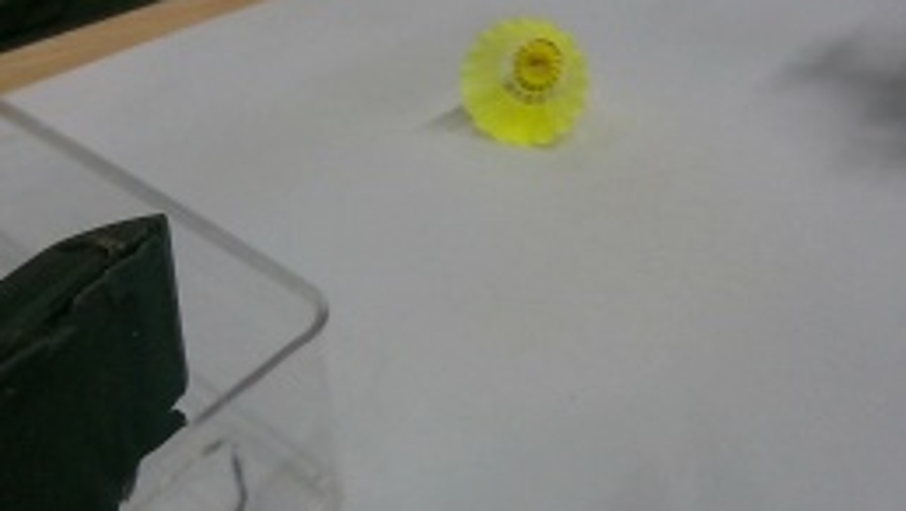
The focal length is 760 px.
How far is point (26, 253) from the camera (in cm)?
30.6
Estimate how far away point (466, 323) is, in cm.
28.8
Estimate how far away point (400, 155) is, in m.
0.376
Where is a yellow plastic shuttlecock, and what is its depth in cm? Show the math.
Pixel: (526, 78)
Endpoints: (524, 19), (524, 145)
Size in pixels = 145 - 19 = 126 px
Actual size: about 6.2 cm
Distance = focal length * actual size / size in pixels = 760 * 6.2 / 126 = 37.4 cm
